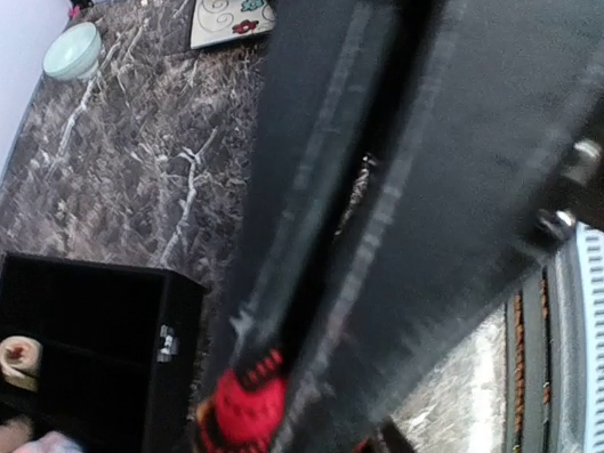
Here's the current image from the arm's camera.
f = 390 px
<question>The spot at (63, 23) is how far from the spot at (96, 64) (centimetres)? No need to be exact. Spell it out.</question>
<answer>Twenty-seven centimetres.</answer>
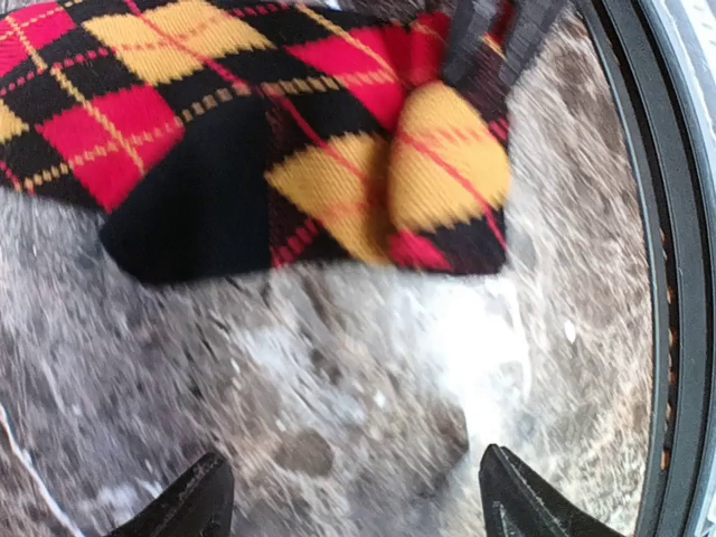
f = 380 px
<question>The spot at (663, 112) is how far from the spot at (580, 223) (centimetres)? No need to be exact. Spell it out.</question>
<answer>Seven centimetres.</answer>
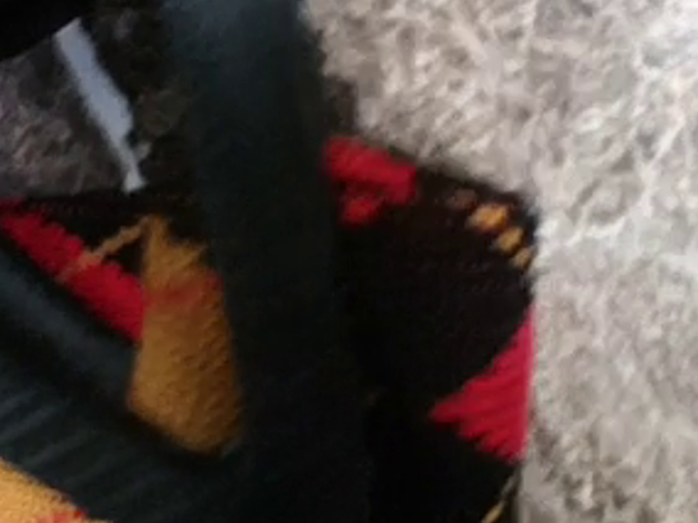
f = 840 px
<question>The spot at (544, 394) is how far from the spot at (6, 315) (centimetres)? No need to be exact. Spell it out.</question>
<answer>Seven centimetres.</answer>
